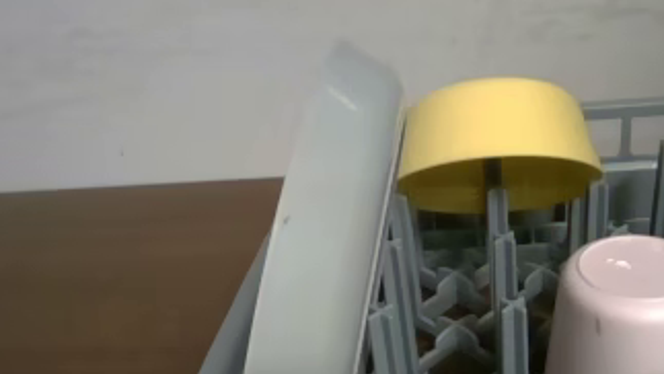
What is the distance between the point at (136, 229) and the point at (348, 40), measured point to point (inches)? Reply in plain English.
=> The direct distance between the point at (136, 229) and the point at (348, 40) works out to 9.6 in.
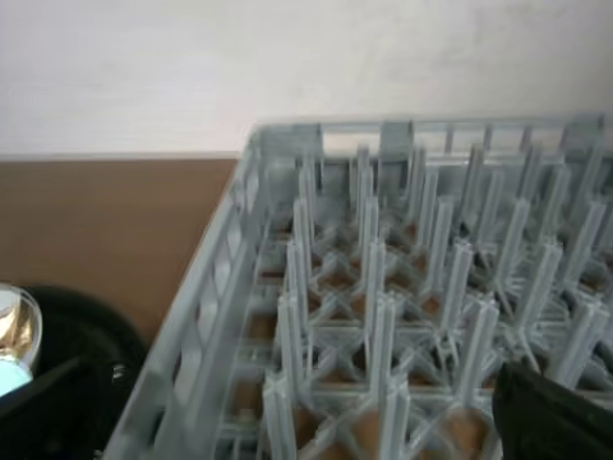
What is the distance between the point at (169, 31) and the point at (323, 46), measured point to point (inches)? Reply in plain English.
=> The direct distance between the point at (169, 31) and the point at (323, 46) works out to 8.3 in.
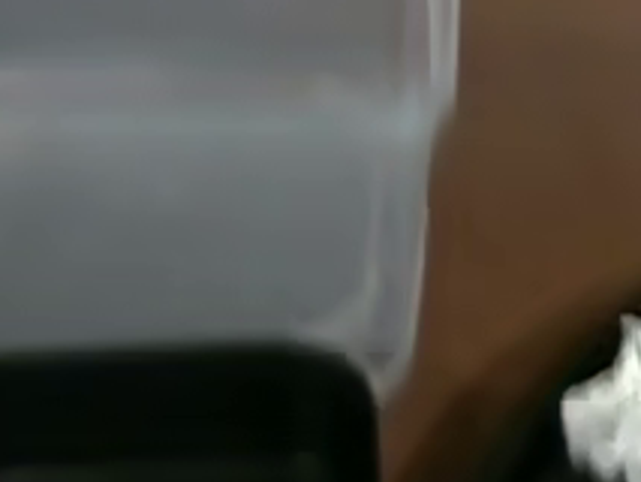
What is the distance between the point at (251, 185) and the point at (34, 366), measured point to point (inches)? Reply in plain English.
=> The direct distance between the point at (251, 185) and the point at (34, 366) works out to 2.8 in.
